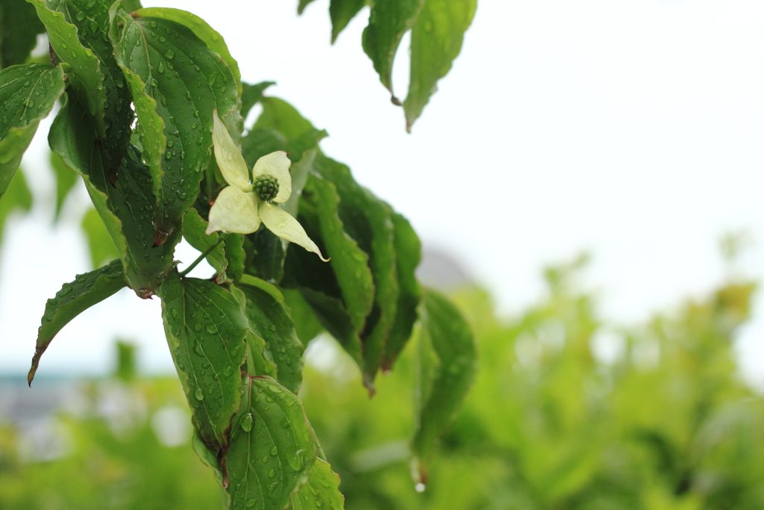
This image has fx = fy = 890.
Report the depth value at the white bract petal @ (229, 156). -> about 0.31 metres
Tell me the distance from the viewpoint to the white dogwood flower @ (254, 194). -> about 0.31 metres
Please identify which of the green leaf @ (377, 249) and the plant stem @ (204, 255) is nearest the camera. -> the plant stem
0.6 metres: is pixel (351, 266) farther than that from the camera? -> nope
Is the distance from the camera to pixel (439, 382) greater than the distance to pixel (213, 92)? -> yep
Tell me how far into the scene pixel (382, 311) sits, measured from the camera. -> about 0.41 metres
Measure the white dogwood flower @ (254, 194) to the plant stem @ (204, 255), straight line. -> about 0.03 metres
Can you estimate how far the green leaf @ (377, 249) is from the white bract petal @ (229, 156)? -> about 0.12 metres
